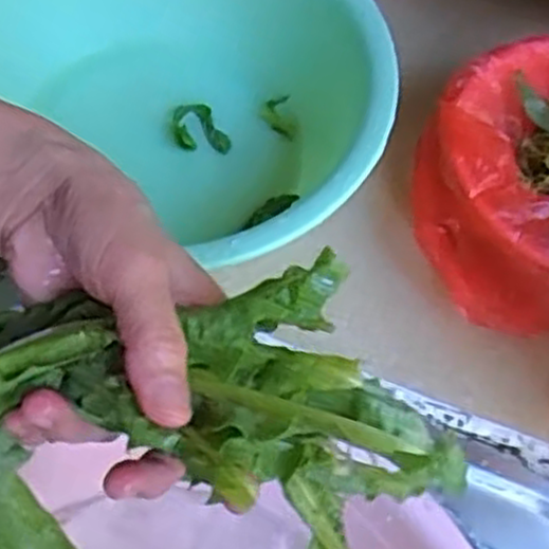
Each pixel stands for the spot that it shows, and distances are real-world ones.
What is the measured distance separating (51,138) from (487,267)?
0.856 ft

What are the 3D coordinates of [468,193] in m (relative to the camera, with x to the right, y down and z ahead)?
(0.108, -0.046, 0.456)

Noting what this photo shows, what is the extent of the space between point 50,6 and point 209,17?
114 millimetres

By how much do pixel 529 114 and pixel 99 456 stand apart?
0.346 meters

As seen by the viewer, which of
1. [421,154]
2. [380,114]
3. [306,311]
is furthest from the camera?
[421,154]

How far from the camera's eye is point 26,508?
37.4 centimetres

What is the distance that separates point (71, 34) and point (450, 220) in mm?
291

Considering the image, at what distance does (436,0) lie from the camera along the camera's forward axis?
0.673 meters

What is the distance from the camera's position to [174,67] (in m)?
0.557

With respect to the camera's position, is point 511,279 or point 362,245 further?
point 362,245

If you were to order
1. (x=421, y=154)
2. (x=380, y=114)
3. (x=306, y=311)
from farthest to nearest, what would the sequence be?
(x=421, y=154)
(x=380, y=114)
(x=306, y=311)

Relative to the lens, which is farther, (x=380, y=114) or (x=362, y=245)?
(x=362, y=245)

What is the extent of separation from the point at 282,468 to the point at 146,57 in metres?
0.359

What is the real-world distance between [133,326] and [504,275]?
0.860 feet

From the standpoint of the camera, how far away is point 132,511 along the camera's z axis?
516mm

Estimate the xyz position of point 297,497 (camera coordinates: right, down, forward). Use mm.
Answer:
(9, 86, 325)

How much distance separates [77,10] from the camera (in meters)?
0.548

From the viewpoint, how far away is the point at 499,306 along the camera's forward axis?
1.534 feet

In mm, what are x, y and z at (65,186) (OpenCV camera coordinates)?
(-77, -32, 295)

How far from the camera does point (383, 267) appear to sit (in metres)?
0.518

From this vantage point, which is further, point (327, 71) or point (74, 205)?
point (327, 71)

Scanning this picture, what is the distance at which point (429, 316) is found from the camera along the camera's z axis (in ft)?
1.649

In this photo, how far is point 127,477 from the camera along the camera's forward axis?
0.914 feet
